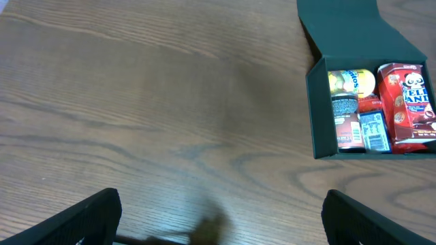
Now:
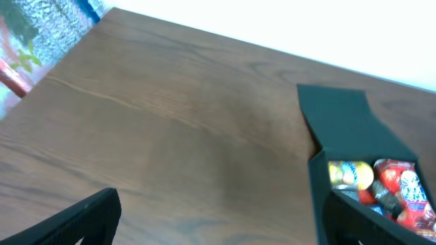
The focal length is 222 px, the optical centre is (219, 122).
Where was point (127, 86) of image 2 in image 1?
[102, 15]
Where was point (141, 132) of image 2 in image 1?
[128, 65]
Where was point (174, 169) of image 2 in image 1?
[169, 99]
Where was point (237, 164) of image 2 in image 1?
[236, 86]
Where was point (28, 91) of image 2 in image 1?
out of view
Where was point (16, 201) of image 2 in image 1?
[16, 149]
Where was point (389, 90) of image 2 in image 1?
out of view
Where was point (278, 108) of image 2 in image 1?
[276, 21]
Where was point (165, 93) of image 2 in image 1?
[146, 18]
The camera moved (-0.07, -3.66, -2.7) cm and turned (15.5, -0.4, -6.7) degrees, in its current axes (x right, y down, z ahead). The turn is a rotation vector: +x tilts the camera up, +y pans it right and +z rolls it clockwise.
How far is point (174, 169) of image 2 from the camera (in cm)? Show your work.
In image 1: (169, 99)
Lens distortion: small
With the camera's turn undone = (169, 99) rotated by (-15.5, 0.4, 6.7) degrees = (170, 154)
Shift in y = 154 - 169 = -15 px
Pixels from centre = 154 - 122 = 32 px
Depth = (focal length * move down - pixels from centre * move ahead) / shift = (222 * (-3.66) - 32 * (-2.7)) / (-15) = (-812.52 - (-86.4)) / (-15) = -726.12 / (-15) = 48.4 cm
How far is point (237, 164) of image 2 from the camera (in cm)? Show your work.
In image 1: (236, 86)
Lens distortion: small
With the camera's turn undone = (236, 86) rotated by (-15.5, 0.4, 6.7) degrees = (238, 149)
Shift in y = 149 - 164 = -15 px
Pixels from centre = 149 - 122 = 27 px
Depth = (focal length * move down - pixels from centre * move ahead) / shift = (222 * (-3.66) - 27 * (-2.7)) / (-15) = (-812.52 - (-72.9)) / (-15) = -739.62 / (-15) = 49.3 cm
